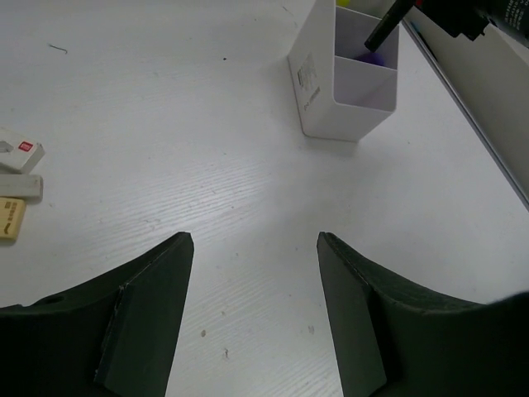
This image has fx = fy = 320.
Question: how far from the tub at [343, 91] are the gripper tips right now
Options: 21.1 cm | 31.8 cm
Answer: 31.8 cm

